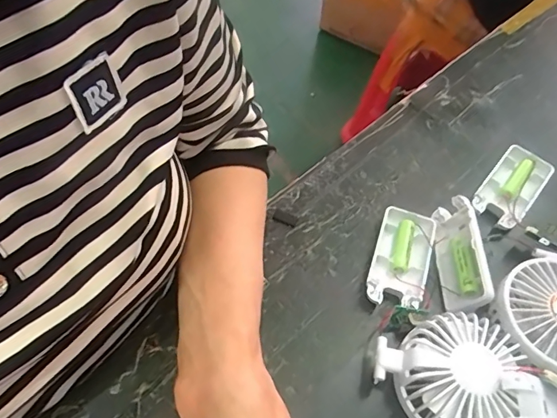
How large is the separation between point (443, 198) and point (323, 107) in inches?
58.64

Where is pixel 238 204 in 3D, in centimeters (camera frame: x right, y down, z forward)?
(-2.9, -0.3, 32.9)

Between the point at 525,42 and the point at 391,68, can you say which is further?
the point at 391,68

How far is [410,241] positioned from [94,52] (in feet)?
0.950

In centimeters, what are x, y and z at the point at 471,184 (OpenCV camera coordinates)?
(18.6, -2.4, 44.7)

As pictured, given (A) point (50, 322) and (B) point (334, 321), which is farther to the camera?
(B) point (334, 321)

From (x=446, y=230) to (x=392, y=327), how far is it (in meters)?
0.105

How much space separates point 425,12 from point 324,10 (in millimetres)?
815

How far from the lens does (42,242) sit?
0.689 feet

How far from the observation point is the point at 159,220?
263 mm

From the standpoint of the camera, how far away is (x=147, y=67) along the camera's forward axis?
230 millimetres

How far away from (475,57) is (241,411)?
0.508 m

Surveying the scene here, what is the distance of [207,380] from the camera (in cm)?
24.4

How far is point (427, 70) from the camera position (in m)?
1.116

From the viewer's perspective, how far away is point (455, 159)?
466 millimetres

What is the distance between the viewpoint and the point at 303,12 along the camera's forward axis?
1.872m

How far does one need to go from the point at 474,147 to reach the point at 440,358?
246mm

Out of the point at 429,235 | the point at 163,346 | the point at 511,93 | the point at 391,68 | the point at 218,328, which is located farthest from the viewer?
the point at 391,68

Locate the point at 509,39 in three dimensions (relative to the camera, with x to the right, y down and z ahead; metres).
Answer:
(0.293, -0.215, 0.591)

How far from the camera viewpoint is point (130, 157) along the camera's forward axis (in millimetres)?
239

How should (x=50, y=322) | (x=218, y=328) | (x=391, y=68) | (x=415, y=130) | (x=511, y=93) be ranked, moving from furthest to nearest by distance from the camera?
(x=391, y=68)
(x=511, y=93)
(x=415, y=130)
(x=218, y=328)
(x=50, y=322)

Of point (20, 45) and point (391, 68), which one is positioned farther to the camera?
point (391, 68)

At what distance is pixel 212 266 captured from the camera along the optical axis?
29.2cm
